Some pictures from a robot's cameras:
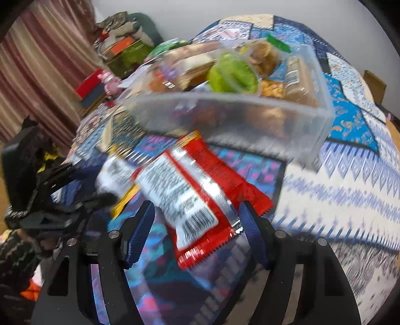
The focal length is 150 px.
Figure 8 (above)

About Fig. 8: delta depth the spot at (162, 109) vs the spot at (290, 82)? Looks like 2.2 inches.
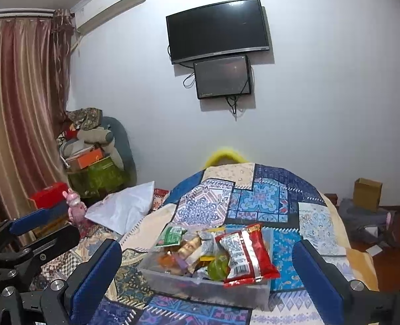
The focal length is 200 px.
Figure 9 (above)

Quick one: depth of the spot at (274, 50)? The spot at (274, 50) sits about 47.8 inches away.
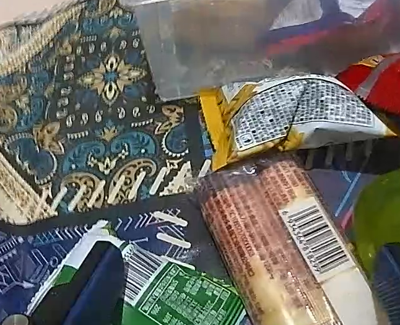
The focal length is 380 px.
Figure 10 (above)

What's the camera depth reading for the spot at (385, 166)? It's roughly 6.4 inches from the lens.
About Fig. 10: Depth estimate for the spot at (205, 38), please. Estimated at 6.7 inches.
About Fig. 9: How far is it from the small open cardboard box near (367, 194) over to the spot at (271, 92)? Looks like 37.7 inches.
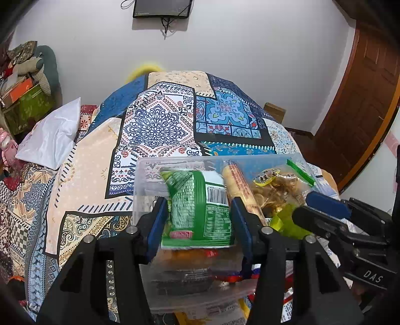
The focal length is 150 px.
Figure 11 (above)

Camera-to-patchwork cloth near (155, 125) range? I'd say 13.2 inches.
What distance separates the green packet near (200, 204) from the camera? It's roughly 3.8 inches from the lens.
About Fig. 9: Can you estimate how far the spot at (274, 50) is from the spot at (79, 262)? Somewhere around 65.2 inches.
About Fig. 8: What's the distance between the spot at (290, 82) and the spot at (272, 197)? I get 4.4 inches.
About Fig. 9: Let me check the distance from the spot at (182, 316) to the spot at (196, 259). I get 4.5 inches.
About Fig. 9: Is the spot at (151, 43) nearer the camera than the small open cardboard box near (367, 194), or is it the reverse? the small open cardboard box near (367, 194)
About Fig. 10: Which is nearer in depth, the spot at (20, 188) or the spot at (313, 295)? Looks like the spot at (313, 295).
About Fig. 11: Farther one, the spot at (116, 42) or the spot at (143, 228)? The spot at (116, 42) is further away.
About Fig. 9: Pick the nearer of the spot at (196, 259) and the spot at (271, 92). It's the spot at (196, 259).
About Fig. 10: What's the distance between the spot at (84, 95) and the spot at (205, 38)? I'd say 3.3 inches.
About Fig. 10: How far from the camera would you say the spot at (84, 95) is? About 8.4 inches from the camera.
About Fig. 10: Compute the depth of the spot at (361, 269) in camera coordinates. I'd say 4.7 inches.
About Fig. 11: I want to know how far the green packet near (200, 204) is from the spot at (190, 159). It's about 3.6 inches.
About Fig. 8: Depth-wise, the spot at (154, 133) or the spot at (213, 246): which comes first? The spot at (213, 246) is closest.
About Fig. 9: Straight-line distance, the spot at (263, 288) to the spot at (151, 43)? ~71.3 inches
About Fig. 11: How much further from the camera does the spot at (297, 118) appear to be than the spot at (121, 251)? Roughly 61.2 inches farther from the camera.
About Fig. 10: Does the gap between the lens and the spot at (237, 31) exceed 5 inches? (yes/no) yes
